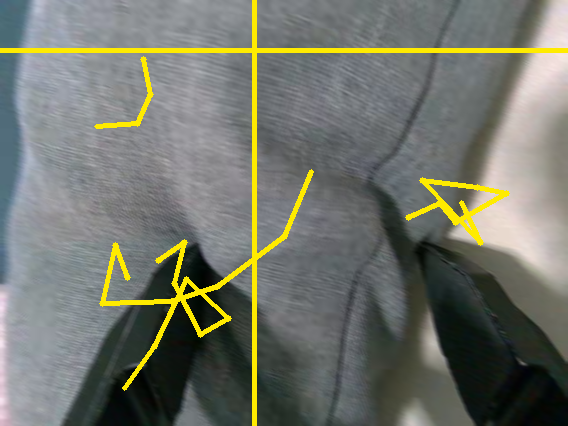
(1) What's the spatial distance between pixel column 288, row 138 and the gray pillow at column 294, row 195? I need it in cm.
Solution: 1.2 cm
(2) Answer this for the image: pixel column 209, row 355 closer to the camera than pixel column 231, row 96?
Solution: no
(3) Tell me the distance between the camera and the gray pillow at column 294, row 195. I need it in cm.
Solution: 7.5 cm
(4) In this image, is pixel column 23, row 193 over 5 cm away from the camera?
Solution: yes
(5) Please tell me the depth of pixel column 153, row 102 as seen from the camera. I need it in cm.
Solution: 8.1 cm
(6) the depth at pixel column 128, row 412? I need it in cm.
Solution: 6.7 cm
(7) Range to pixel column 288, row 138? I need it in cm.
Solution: 7.5 cm
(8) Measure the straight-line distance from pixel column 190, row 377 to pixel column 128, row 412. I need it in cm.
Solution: 2.6 cm
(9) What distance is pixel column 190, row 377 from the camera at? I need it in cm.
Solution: 9.2 cm
